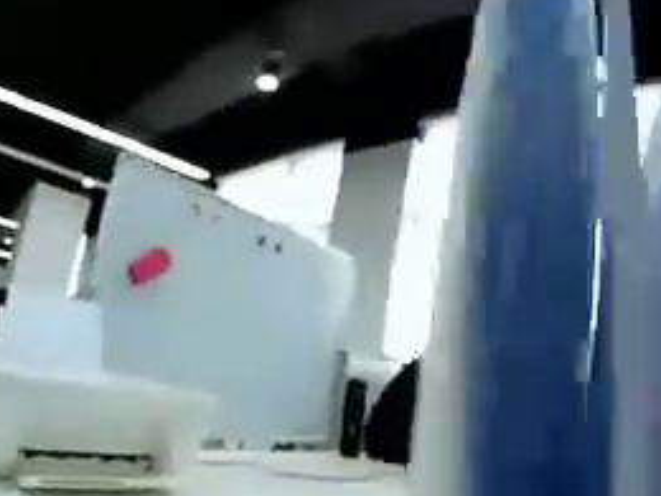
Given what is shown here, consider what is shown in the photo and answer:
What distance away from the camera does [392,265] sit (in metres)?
3.30

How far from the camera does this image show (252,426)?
1.38 metres

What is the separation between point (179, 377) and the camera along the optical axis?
121.6cm

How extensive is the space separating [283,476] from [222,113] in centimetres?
349.8

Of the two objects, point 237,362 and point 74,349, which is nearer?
point 74,349

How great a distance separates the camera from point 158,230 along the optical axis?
1205 millimetres

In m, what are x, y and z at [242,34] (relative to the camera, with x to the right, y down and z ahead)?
(-0.599, -1.322, 3.131)

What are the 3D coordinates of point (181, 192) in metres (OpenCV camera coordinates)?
(-0.363, -0.142, 1.265)

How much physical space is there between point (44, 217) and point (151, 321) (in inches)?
205.14

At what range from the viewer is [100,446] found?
0.73m

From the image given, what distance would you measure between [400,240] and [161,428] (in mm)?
2666

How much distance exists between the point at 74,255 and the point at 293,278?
16.601 ft

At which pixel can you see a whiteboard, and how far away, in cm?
(237, 291), 138.8 cm

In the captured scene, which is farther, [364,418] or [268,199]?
[268,199]

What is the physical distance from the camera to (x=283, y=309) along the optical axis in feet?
4.98

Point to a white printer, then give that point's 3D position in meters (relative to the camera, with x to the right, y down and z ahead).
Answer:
(80, 415), at (-0.376, 0.217, 0.693)

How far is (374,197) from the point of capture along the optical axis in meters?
3.62

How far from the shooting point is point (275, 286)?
1.49 m

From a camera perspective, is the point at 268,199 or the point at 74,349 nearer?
the point at 74,349
